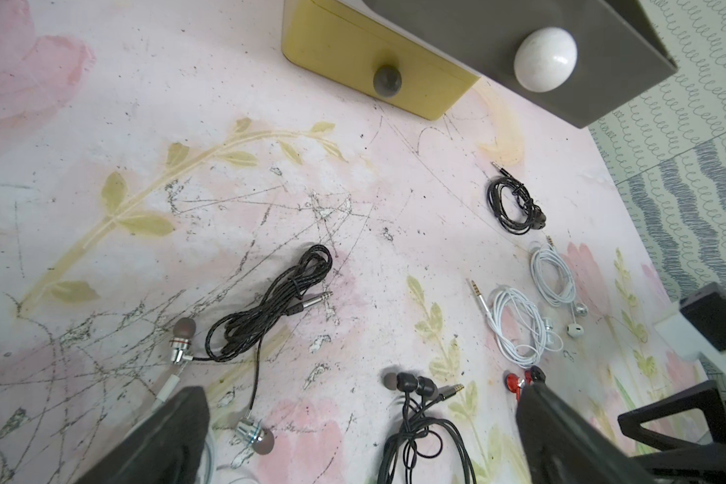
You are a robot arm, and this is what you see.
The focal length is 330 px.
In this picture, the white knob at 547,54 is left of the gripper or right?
Right.
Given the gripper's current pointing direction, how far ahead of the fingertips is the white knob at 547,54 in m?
0.119 m.
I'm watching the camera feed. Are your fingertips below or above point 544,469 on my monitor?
Above.
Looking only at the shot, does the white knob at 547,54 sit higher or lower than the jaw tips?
Higher.
